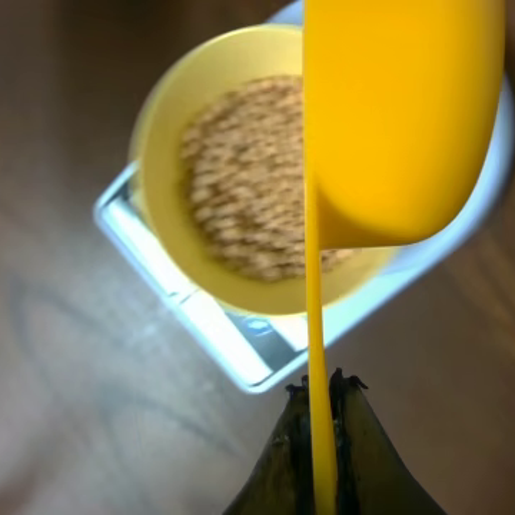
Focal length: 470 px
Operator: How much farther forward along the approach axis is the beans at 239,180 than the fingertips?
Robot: 14.7 centimeters
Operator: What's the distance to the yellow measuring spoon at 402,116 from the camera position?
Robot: 9.6 centimeters
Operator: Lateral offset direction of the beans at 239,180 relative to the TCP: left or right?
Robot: left
